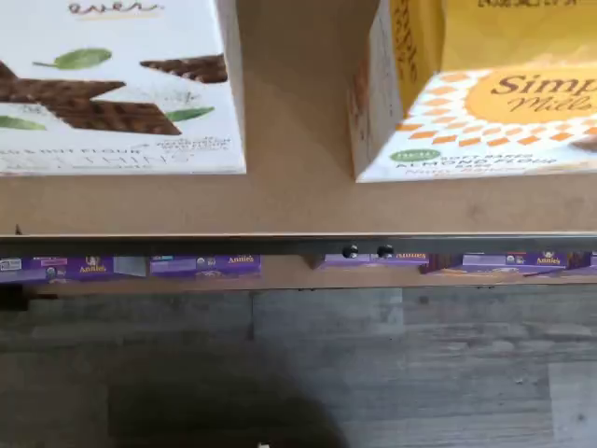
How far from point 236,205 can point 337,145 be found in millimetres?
58

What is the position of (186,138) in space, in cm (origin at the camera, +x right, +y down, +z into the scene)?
(-4.4, -3.5, 20.7)

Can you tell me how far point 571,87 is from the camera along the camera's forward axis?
0.157 m

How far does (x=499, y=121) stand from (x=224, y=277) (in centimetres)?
67.1

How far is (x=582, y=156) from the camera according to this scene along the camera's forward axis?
0.234 meters

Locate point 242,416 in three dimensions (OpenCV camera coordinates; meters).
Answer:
(-0.108, 0.306, 0.947)

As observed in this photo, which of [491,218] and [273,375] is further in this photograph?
[273,375]

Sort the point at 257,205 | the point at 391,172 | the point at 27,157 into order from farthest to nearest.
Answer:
the point at 257,205
the point at 391,172
the point at 27,157

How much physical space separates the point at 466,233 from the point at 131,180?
16.3cm

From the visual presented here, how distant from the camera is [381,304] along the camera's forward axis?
986mm

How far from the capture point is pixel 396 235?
27.6cm

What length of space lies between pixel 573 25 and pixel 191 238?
190 mm

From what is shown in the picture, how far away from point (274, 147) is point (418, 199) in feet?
0.244

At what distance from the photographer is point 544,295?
3.298 feet

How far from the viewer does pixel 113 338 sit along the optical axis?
95.4 cm

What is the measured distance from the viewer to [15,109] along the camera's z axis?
0.170 meters

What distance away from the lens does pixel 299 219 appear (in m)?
0.269

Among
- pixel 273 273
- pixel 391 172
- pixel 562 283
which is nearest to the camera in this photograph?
pixel 391 172

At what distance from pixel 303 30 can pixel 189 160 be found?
96 millimetres

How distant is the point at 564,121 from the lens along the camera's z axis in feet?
0.607

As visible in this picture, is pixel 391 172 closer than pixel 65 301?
Yes

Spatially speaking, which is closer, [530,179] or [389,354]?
[530,179]

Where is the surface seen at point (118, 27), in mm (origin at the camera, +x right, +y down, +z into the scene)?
(-42, -46, 125)
